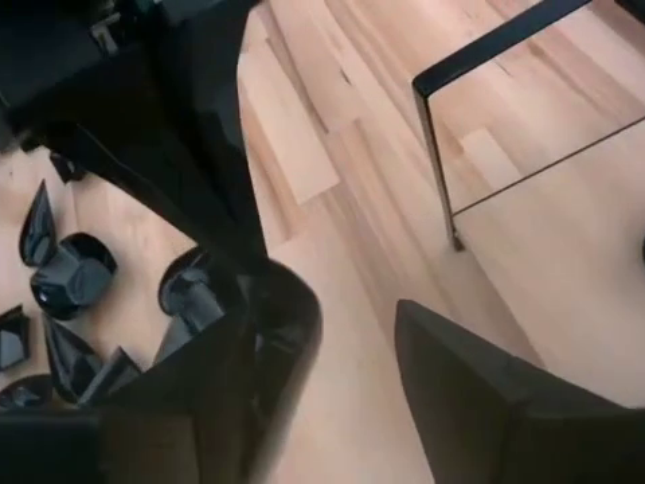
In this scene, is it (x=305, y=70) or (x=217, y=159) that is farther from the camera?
(x=305, y=70)

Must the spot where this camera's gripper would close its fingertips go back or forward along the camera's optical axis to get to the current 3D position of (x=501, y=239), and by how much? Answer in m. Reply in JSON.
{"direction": "forward", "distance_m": 0.165}

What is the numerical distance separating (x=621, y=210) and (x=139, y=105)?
265mm

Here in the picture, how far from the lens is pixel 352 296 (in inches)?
13.23

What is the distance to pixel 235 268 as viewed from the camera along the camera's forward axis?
131mm

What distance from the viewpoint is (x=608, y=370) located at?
0.768 feet

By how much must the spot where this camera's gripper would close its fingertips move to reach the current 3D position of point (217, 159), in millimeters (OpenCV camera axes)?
(-32, -42, 10)

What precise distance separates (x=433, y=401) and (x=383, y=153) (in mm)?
305

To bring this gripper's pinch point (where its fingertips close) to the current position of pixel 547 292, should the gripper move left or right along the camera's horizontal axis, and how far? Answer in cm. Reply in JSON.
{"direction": "right", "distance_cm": 12.4}

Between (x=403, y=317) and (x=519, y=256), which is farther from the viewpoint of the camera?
(x=519, y=256)

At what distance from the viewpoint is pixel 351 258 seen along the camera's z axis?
347 mm

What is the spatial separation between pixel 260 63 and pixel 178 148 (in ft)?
1.25

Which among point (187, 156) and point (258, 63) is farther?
point (258, 63)

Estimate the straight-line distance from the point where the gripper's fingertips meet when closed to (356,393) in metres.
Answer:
0.22

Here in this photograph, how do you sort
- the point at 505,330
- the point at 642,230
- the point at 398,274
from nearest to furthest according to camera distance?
the point at 642,230 < the point at 505,330 < the point at 398,274

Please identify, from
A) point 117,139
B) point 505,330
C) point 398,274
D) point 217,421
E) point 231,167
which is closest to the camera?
point 217,421

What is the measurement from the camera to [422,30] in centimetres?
40.7

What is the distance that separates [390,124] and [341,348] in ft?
0.63

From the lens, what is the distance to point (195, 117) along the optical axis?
0.372 ft

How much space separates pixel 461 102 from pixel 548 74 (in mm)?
66

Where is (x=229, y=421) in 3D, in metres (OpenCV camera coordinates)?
(-0.016, 0.031, 0.074)

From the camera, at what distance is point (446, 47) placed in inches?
15.41

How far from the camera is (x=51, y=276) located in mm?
408

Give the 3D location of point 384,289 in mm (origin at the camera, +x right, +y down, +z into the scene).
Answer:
(46, 36, 330)

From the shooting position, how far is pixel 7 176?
526 millimetres

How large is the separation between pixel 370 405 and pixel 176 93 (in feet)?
0.84

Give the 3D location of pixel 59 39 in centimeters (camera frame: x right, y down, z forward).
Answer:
(-5.5, -4.2, 8.7)
